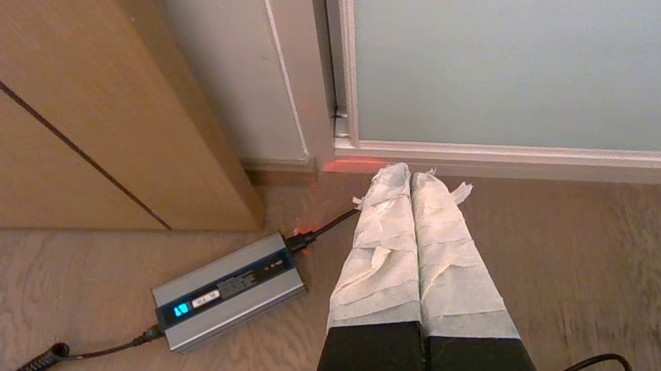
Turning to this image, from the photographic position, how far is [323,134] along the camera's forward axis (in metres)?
0.718

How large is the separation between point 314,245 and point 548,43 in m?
0.481

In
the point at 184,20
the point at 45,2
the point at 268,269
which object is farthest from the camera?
the point at 268,269

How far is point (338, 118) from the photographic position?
785 mm

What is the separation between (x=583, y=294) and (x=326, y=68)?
56.3 cm

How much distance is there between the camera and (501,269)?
2.362 ft

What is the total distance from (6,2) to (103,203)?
1.245 ft

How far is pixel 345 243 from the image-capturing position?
0.758 m

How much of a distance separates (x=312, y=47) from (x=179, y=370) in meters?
0.535

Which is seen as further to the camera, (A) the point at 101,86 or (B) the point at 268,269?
(B) the point at 268,269

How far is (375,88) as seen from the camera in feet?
2.068

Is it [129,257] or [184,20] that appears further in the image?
[129,257]

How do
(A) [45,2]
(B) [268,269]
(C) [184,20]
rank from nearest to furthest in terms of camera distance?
(A) [45,2] < (C) [184,20] < (B) [268,269]

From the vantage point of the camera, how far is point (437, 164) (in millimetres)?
778

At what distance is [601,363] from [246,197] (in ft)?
2.044

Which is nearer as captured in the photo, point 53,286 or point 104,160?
point 104,160

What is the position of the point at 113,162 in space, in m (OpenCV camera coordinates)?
(-0.271, -0.029, 0.559)

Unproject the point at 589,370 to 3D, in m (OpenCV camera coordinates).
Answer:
(0.411, 0.295, 0.640)

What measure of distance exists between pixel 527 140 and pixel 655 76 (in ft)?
0.671

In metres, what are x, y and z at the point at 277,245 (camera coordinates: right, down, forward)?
(-0.087, 0.100, 0.715)

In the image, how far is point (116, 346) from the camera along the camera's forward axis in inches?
27.24

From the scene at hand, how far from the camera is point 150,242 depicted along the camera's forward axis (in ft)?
2.591

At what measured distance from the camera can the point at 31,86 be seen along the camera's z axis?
0.435 meters
